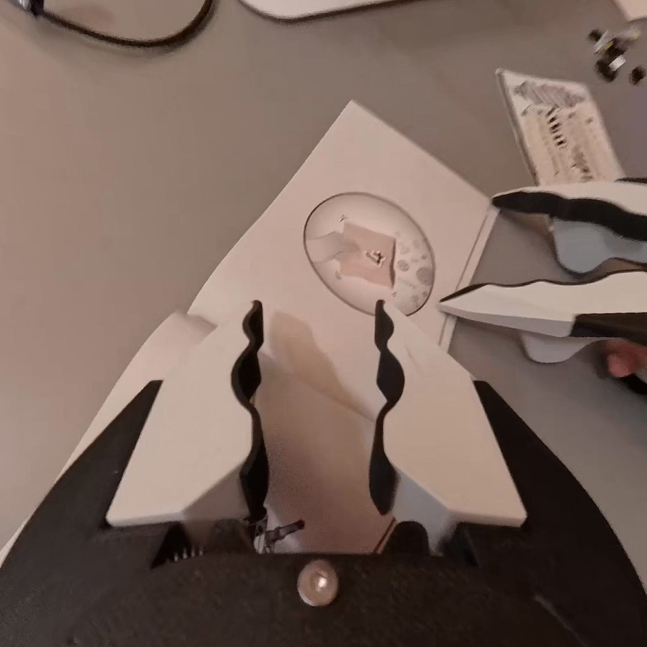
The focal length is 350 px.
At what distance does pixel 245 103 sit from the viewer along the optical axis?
221 mm

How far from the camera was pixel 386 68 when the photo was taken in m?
0.266

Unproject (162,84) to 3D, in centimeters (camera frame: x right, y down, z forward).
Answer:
(-9.1, -13.4, 20.8)

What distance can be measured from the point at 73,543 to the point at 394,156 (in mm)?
252

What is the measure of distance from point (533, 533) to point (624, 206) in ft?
0.690

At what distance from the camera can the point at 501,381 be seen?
21.1 centimetres

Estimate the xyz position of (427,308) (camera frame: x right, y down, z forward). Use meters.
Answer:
(0.062, -0.008, 0.208)

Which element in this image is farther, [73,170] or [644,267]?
[644,267]

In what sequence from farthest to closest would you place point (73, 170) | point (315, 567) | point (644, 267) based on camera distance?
point (644, 267) → point (73, 170) → point (315, 567)

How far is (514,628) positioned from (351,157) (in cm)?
23.6

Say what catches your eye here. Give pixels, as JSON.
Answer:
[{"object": "black cable", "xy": [186, 34]}]

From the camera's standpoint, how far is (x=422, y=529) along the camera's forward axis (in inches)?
2.28

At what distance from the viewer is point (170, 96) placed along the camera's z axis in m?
0.208

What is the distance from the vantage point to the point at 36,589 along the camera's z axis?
50 millimetres

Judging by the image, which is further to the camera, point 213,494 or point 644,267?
point 644,267

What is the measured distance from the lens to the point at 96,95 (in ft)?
0.638

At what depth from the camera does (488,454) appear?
0.072 metres

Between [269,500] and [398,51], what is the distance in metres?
0.316
